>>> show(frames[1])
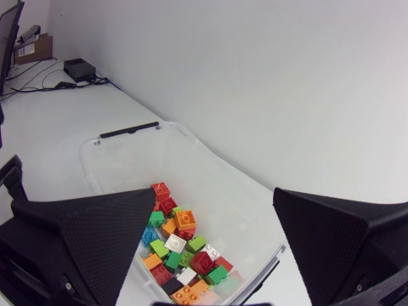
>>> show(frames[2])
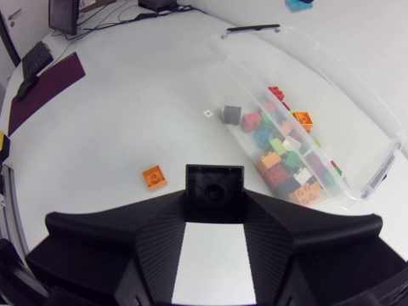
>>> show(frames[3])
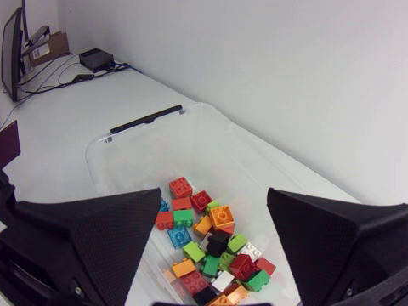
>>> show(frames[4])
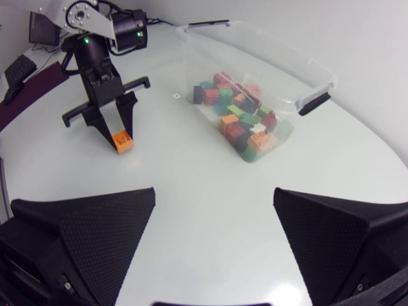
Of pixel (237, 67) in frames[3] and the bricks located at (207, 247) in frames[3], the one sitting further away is pixel (237, 67) in frames[3].
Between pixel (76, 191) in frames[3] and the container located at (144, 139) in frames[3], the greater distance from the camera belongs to pixel (76, 191) in frames[3].
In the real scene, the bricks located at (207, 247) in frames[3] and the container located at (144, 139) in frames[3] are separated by 17.8 cm, point to point.
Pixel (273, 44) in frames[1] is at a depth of 38.2 cm.
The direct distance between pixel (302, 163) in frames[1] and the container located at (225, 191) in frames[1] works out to 28.6 cm.
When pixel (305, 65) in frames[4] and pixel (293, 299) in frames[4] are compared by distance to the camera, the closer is pixel (293, 299) in frames[4].
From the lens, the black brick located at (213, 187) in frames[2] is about 10.2 cm away.
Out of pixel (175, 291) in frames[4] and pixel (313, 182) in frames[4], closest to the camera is pixel (175, 291) in frames[4].
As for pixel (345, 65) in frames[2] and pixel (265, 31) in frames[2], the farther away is pixel (265, 31) in frames[2].
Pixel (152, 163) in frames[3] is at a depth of 29.0 cm.
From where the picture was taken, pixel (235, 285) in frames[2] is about 23.6 cm away.
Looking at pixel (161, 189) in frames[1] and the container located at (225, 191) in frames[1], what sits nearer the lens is the container located at (225, 191) in frames[1].
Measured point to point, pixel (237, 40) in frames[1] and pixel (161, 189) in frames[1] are 40.1 cm apart.
